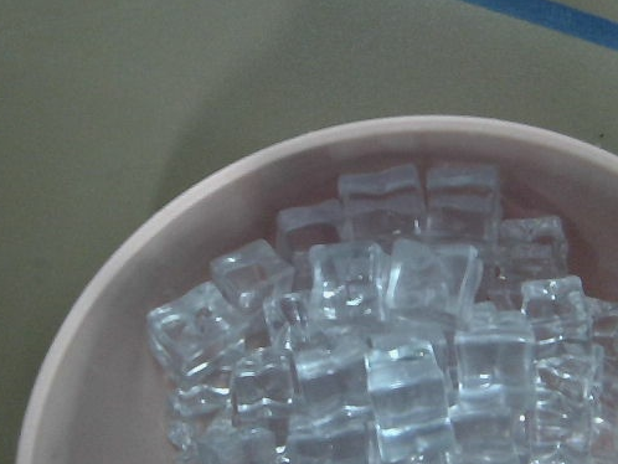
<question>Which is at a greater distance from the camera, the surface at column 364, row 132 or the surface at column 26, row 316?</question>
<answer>The surface at column 26, row 316</answer>
